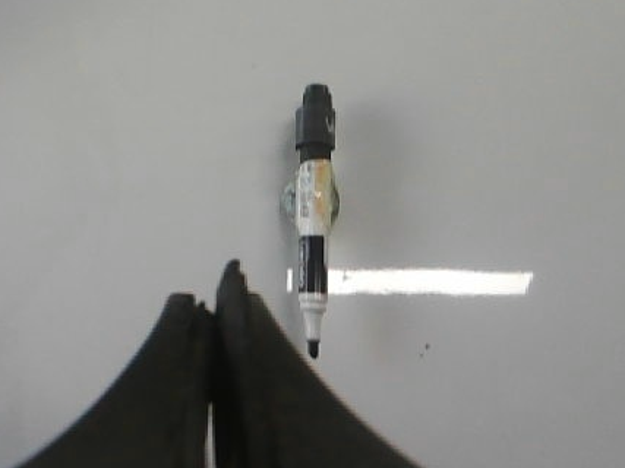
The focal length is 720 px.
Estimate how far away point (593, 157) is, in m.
0.385
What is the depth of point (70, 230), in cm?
38.5
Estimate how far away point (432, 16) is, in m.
0.404
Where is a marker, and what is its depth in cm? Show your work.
Pixel: (315, 119)
Edges: (315, 85), (315, 357)
Apparent size = 357 - 85 = 272 px
True size: about 13.6 cm
Distance from the camera = focal length * true size / apparent size = 720 * 13.6 / 272 = 36.0 cm
